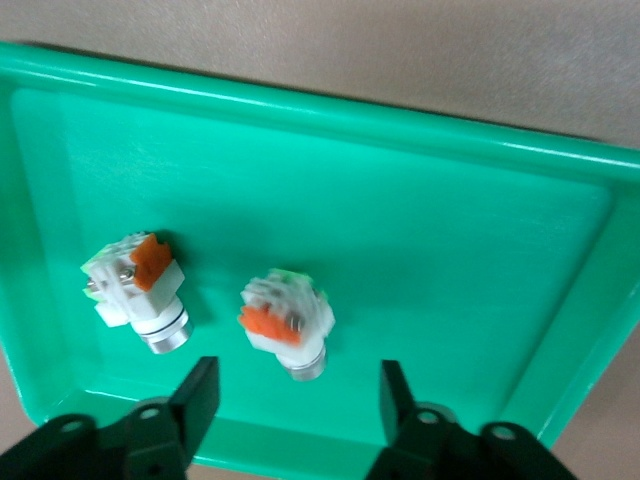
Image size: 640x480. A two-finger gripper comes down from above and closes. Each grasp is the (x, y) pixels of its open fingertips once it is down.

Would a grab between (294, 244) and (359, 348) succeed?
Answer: No

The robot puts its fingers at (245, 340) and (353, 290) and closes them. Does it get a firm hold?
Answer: Yes

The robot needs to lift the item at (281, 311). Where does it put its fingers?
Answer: [[235, 268], [348, 353]]

